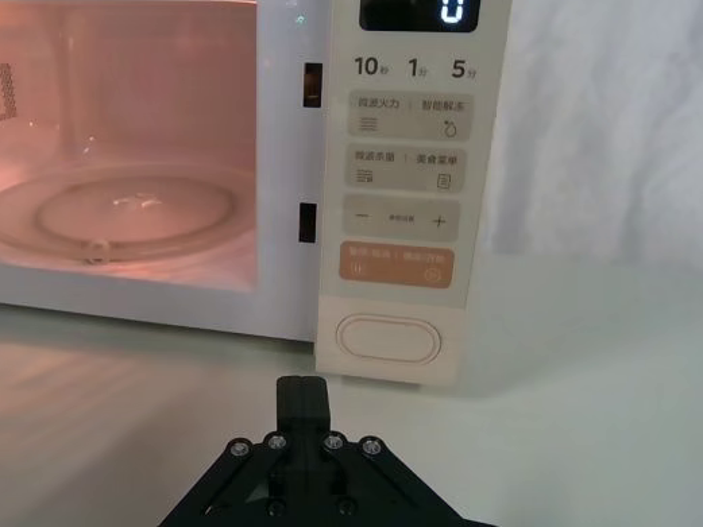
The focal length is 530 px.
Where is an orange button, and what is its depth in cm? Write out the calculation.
Pixel: (366, 263)
Opposite edges: (340, 259), (452, 269)
Apparent span = √((452 − 340)² + (269 − 259)²) = 112 px
Real span ≈ 5.8 cm
Distance from the camera = focal length × real span / apparent span = 530 × 5.8 / 112 = 27.4 cm
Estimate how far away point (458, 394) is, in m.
0.32
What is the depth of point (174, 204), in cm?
46.9
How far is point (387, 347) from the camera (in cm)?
29.7
